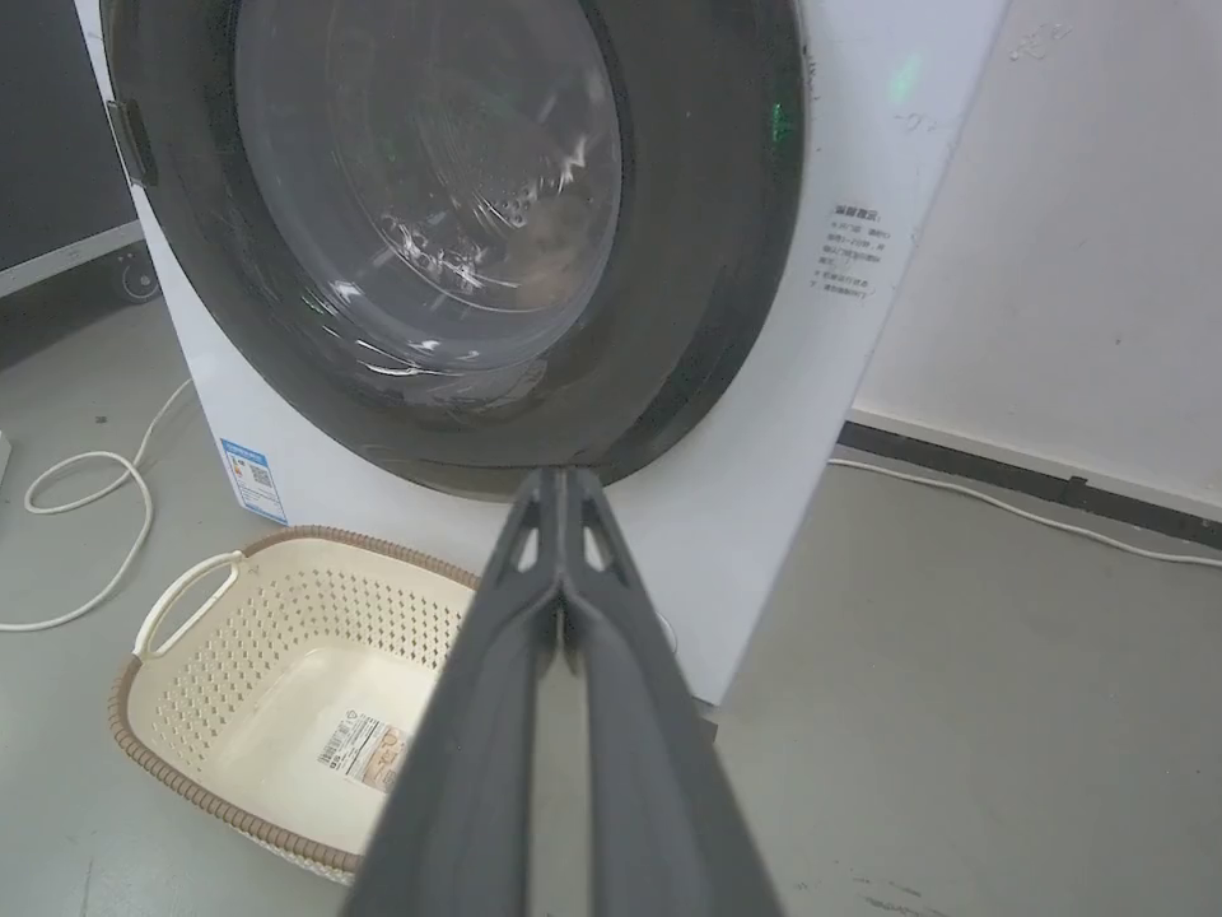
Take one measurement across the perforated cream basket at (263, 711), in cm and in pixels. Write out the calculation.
Real span ≈ 25.0 cm
Edges: (218, 817), (341, 531)
Span in the image = √((341 - 218)² + (817 - 531)²) = 311 px
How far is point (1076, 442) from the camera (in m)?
0.81
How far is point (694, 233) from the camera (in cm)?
30.9
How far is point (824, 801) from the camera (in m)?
0.56
